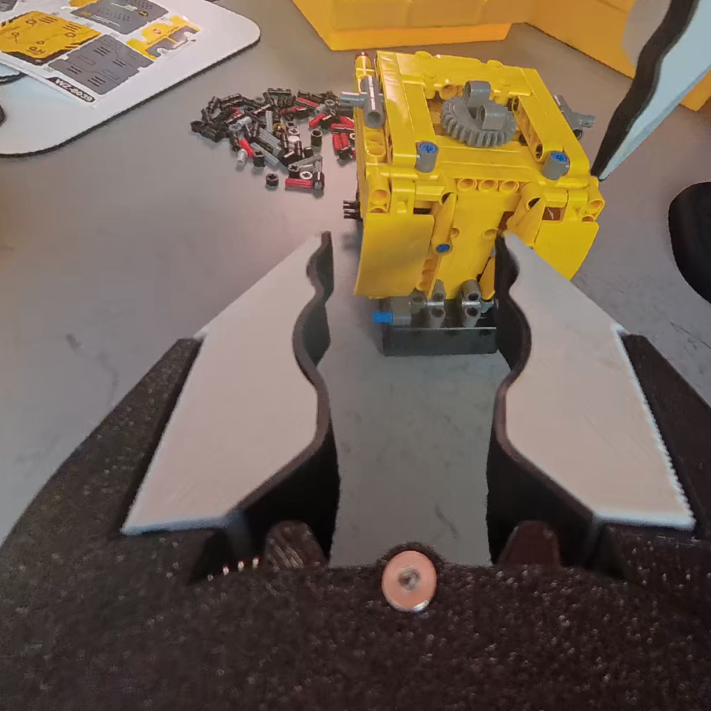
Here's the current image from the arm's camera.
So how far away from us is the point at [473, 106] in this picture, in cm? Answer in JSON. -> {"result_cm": 16.0}
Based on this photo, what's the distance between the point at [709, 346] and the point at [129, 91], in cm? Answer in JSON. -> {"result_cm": 39.0}
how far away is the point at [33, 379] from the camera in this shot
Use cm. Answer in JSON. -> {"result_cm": 21.1}
